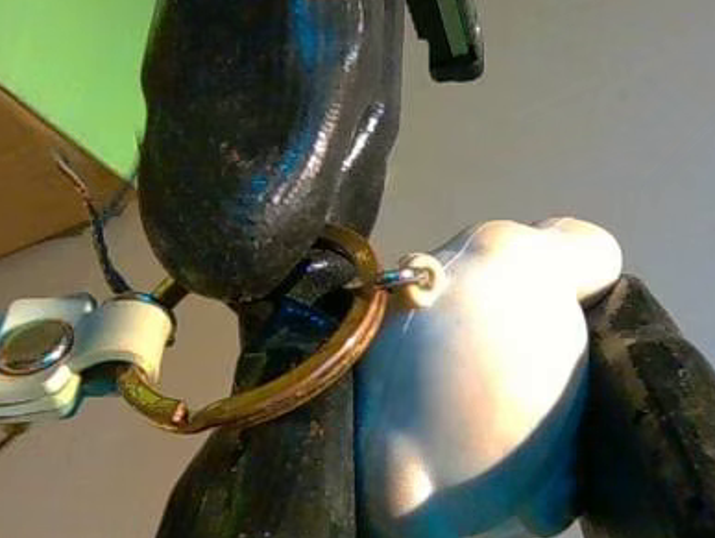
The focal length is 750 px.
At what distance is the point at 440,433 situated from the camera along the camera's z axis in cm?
7.2

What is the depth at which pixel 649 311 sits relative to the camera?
0.257 feet

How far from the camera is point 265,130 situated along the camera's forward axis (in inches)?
2.98

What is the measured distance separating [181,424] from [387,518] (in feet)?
0.07

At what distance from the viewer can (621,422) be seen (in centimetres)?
6.9

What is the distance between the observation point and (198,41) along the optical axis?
0.08 meters

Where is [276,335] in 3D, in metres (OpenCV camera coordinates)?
(-0.008, 0.007, 0.076)

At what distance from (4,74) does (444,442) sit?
1.784 feet

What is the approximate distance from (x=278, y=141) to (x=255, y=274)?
0.044 feet

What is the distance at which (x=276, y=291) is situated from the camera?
0.08 m

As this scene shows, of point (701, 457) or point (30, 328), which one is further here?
point (30, 328)

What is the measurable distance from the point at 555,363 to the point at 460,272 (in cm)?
1.3

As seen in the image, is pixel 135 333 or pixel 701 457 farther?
pixel 135 333

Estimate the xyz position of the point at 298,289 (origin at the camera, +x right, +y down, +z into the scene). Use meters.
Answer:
(-0.006, 0.002, 0.078)

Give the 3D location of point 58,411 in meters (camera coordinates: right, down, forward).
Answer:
(-0.033, 0.016, 0.085)

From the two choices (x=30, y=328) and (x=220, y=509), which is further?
(x=30, y=328)

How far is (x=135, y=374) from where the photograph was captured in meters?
0.08

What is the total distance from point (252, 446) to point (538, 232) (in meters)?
0.04

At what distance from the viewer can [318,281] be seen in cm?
7.8

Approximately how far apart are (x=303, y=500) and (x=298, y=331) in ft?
0.06

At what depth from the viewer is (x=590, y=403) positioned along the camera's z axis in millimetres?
76
